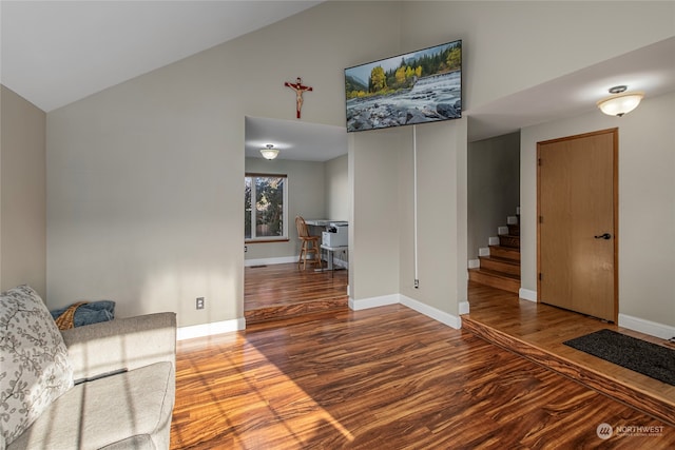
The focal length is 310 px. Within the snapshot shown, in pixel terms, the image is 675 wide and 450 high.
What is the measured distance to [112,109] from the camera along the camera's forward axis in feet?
9.73

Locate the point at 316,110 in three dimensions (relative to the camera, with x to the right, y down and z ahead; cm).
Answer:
(-25, -139, 381)

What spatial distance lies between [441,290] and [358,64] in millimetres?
2978

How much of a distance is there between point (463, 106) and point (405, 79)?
70cm

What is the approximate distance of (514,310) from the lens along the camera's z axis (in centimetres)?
377

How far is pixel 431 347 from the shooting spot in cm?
305

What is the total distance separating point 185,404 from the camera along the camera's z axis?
7.14 feet

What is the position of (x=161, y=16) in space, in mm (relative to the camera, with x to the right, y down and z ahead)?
(-1306, -1553, 2342)

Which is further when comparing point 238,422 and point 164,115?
point 164,115

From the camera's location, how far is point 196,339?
327 centimetres

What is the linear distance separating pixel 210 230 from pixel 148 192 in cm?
69

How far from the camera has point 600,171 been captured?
3455mm

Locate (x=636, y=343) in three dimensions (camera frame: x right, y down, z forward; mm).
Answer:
(2709, 1070, 2854)

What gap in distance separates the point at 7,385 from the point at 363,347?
2439 mm

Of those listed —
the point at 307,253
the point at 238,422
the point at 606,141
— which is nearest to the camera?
the point at 238,422

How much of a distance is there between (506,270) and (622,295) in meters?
1.68

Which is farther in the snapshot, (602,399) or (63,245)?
(63,245)

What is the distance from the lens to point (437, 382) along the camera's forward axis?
2.43 meters

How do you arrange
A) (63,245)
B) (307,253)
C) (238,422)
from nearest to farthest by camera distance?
(238,422) < (63,245) < (307,253)

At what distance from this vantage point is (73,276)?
9.44 ft

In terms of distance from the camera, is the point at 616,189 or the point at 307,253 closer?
the point at 616,189

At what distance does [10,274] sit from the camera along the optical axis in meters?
2.21

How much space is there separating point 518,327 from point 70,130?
4.67 metres
